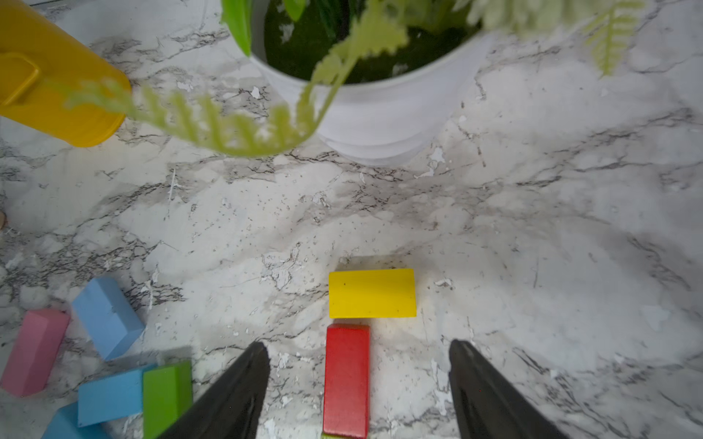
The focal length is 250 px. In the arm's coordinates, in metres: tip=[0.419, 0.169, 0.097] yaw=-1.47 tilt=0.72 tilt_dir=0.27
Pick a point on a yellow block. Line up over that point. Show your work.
Yellow block: pixel (372, 293)
Where the gripper would land: (372, 323)
Offset right in the picture ≈ 0.001 m
Offset up in the picture ≈ 0.020 m
Picture right, in the arm's axes = (cos(yaw), sin(yaw)) = (cos(-1.47), sin(-1.47)) = (0.101, -0.995)
Picture up, in the arm's axes = (-sin(yaw), cos(yaw)) = (0.995, 0.101)
Move = offset right * picture right + offset up * picture up = 0.001 * (0.101, -0.995) + 0.020 * (0.995, 0.101) = (0.020, 0.001) m
New position = tip + move = (0.419, 0.169) + (0.020, 0.001) = (0.439, 0.170) m
Distance to move = sqrt(0.020^2 + 0.001^2) = 0.02002 m
Lined up already (within 0.02 m)? 0.02002 >= 0.02, so no
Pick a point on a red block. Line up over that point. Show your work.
Red block: pixel (345, 415)
Where the gripper would land: (372, 323)
Offset right in the picture ≈ -0.017 m
Offset up in the picture ≈ -0.051 m
Picture right, in the arm's axes = (cos(yaw), sin(yaw)) = (cos(-1.47), sin(-1.47)) = (0.101, -0.995)
Picture up, in the arm's axes = (-sin(yaw), cos(yaw)) = (0.995, 0.101)
Move = offset right * picture right + offset up * picture up = -0.017 * (0.101, -0.995) + (-0.051) * (0.995, 0.101) = (-0.052, 0.012) m
New position = tip + move = (0.419, 0.169) + (-0.052, 0.012) = (0.367, 0.181) m
Distance to move = sqrt((-0.052)^2 + 0.012^2) = 0.053 m
Lined up already (within 0.02 m)? 0.053 >= 0.02, so no
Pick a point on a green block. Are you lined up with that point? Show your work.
Green block: pixel (167, 381)
Where the gripper would land: (372, 323)
Offset right in the picture ≈ -0.153 m
Offset up in the picture ≈ -0.041 m
Picture right, in the arm's axes = (cos(yaw), sin(yaw)) = (cos(-1.47), sin(-1.47)) = (0.101, -0.995)
Picture up, in the arm's axes = (-sin(yaw), cos(yaw)) = (0.995, 0.101)
Move = offset right * picture right + offset up * picture up = -0.153 * (0.101, -0.995) + (-0.041) * (0.995, 0.101) = (-0.056, 0.148) m
New position = tip + move = (0.419, 0.169) + (-0.056, 0.148) = (0.363, 0.317) m
Distance to move = sqrt((-0.056)^2 + 0.148^2) = 0.158 m
Lined up (within 0.02 m)? 0.158 >= 0.02, so no
